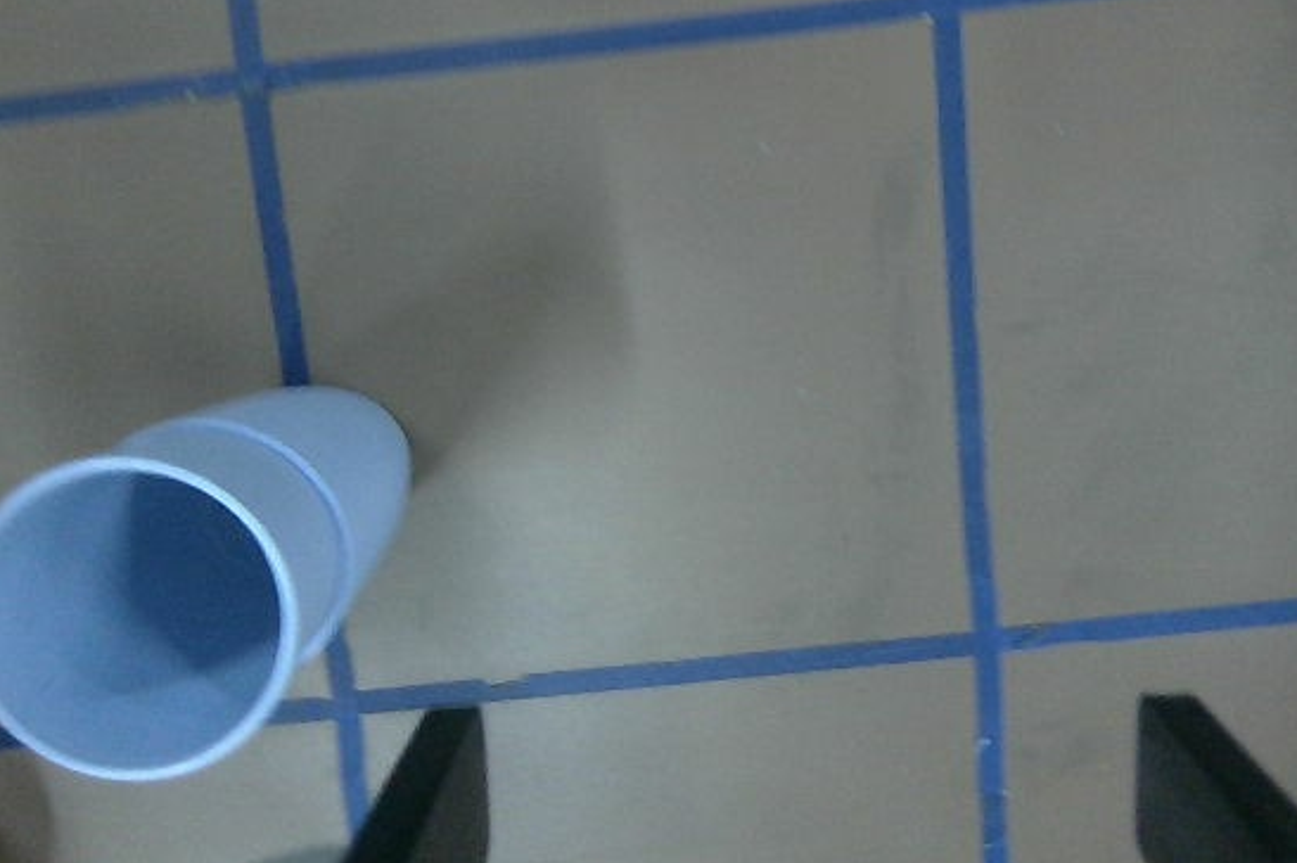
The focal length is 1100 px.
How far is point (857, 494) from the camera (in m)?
0.408
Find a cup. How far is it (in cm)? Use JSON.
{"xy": [152, 586], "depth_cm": 33.1}
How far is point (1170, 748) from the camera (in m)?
0.135
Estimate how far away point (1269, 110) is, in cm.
38.4
